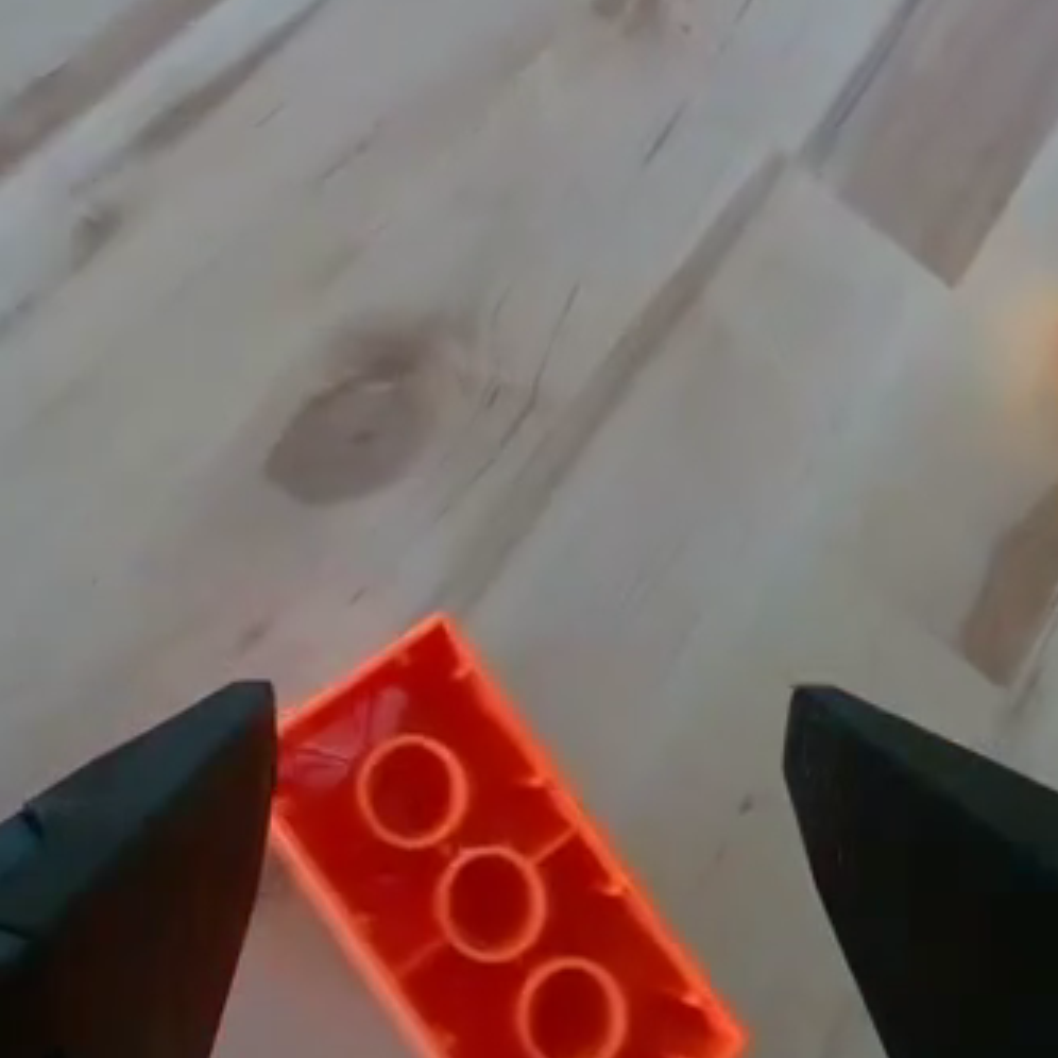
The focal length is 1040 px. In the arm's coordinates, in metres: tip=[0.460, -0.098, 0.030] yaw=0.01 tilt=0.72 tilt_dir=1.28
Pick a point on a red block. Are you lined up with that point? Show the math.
Red block: at (501, 909)
Going straight down, the gripper lands at: (502, 760)
Gap right in the image ≈ 0.000 m
Gap up in the image ≈ -0.017 m
Image right, in the arm's axes = (cos(yaw), sin(yaw)) = (cos(0.01), sin(0.01)) = (1.000, 0.010)
Image up, in the arm's axes = (-sin(yaw), cos(yaw)) = (-0.010, 1.000)
Move = gap right · image right + gap up · image up = 0.000 · (1.000, 0.010) + (-0.017) · (-0.010, 1.000) = (0.000, -0.017) m
New position = tip + move = (0.460, -0.098) + (0.000, -0.017) = (0.460, -0.115) m
Distance to move = √(0.000² + (-0.017)²) = 0.017 m
Lined up (within 0.02 m)? 0.017 < 0.02, so yes
